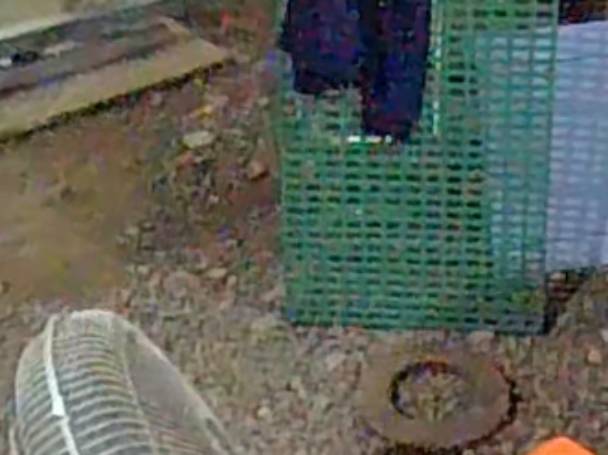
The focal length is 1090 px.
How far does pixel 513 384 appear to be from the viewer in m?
1.745

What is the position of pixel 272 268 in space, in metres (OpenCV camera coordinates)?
(-0.057, 0.077, 2.041)

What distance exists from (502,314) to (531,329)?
0.183 ft

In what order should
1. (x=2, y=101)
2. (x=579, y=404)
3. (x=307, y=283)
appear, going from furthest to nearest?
(x=2, y=101)
(x=307, y=283)
(x=579, y=404)

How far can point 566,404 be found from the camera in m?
1.697

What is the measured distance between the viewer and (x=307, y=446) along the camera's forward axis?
5.429ft

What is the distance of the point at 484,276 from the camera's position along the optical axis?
6.051 ft

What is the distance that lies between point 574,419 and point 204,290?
729 millimetres

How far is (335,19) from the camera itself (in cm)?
180.8

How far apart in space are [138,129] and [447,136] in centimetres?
96.1

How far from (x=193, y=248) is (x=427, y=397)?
64.3cm

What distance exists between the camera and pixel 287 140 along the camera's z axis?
6.114 feet

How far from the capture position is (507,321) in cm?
183.4

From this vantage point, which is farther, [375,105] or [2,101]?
[2,101]

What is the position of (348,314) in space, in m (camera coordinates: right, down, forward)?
(0.076, 0.150, 1.878)

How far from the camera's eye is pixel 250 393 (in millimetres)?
1758

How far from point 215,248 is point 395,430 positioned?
2.082 ft

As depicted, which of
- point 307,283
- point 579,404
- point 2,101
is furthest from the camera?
point 2,101

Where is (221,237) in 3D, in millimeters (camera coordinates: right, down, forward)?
(-162, 20, 2178)

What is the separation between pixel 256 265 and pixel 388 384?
43.7 cm

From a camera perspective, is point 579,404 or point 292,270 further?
point 292,270

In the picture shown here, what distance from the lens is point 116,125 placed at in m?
2.593
